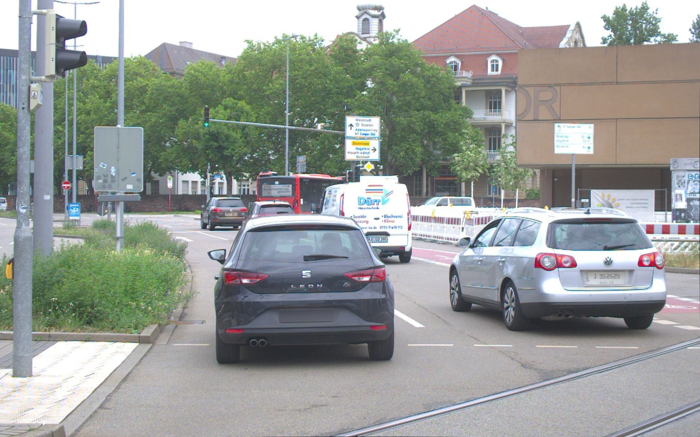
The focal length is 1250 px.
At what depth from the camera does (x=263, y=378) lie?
37.6ft

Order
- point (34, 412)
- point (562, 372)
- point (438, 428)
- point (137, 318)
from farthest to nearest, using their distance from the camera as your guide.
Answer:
point (137, 318), point (562, 372), point (34, 412), point (438, 428)

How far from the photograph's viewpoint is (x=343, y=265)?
444 inches

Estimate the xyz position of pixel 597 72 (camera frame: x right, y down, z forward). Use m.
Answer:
(9.86, -5.57, 49.38)

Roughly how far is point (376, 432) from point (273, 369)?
364cm

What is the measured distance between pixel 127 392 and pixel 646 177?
44.0m

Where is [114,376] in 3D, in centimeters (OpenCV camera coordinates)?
(-217, 150, 1162)

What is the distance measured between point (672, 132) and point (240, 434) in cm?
4210

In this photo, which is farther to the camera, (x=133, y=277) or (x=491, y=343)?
(x=133, y=277)

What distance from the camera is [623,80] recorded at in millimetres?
48949

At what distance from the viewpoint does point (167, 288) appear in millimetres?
16208

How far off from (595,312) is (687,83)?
36.0 metres

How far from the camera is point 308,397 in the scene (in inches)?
404

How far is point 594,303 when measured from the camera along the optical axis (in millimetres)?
13957

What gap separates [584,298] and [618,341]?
3.03ft

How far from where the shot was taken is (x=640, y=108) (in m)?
48.7

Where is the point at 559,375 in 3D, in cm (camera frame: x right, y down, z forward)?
(196, 149, 1159)

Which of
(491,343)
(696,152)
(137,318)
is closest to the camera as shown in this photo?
(491,343)

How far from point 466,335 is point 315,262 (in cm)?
473

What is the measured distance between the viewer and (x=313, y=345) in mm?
11047

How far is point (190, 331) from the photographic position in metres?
16.2

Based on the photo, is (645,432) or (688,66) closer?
(645,432)
